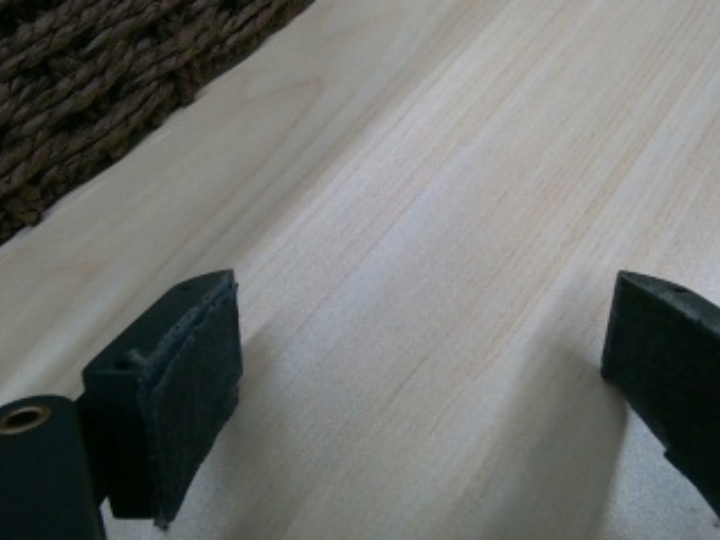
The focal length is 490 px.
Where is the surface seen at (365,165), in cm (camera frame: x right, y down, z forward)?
(0.2, -2.8, 13.1)

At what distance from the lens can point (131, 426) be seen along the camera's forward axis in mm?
61

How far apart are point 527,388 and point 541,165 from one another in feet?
0.201

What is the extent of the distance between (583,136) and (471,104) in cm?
3.3

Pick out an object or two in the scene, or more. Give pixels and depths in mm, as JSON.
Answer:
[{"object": "counter", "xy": [489, 169], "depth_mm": 129}]

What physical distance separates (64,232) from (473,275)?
100 millimetres

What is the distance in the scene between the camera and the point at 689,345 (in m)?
0.071

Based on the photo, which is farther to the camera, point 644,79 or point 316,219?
point 644,79

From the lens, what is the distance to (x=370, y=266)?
11.6cm

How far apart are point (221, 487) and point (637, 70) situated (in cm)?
16.0

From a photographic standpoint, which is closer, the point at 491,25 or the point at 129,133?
the point at 129,133

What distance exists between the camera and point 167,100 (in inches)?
5.32

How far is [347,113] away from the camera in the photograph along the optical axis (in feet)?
0.457

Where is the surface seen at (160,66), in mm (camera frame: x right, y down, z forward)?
(-51, -52, 126)

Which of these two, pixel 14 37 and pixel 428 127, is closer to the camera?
pixel 14 37

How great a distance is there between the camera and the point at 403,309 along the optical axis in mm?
111

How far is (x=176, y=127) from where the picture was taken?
0.451ft

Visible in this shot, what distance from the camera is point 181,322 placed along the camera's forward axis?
71 mm
